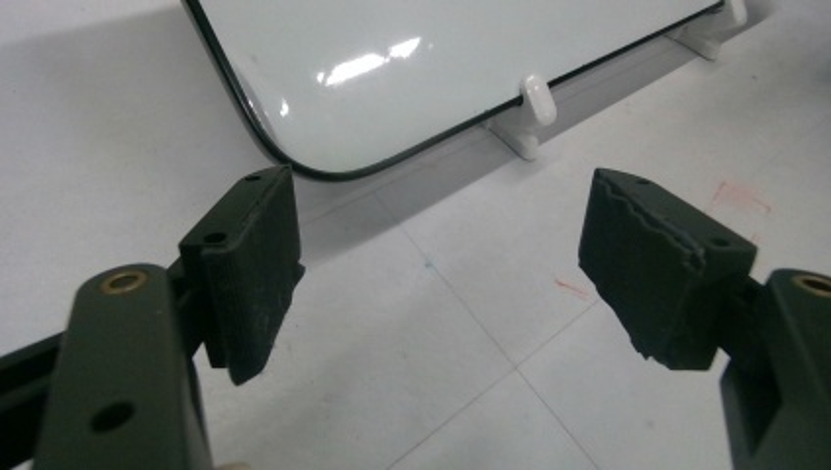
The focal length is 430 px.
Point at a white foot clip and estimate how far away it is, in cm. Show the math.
Position in the image: (512, 126)
Edge pixels: (507, 145), (550, 94)
Size in pixels = √((550 − 507)² + (145 − 94)²) = 67 px
Actual size ≈ 3.2 cm
Depth = focal length × actual size ÷ size in pixels = 430 × 3.2 ÷ 67 = 20.5 cm
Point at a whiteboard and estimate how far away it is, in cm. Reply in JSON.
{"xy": [361, 77], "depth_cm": 14.9}
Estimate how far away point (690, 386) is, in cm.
15.1
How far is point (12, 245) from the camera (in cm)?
15.5
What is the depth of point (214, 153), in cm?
18.9
